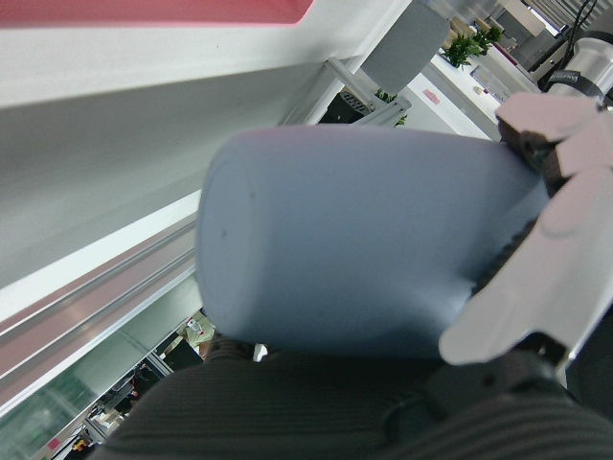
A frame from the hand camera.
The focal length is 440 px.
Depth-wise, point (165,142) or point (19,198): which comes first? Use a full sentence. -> Depth-wise, of point (165,142) and point (19,198), the nearer is point (19,198).
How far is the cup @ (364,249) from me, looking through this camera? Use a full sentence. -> The estimated depth of the cup @ (364,249) from the camera is 10.6 centimetres.
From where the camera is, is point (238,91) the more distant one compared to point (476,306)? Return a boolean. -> true
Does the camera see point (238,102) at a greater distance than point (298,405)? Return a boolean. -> true
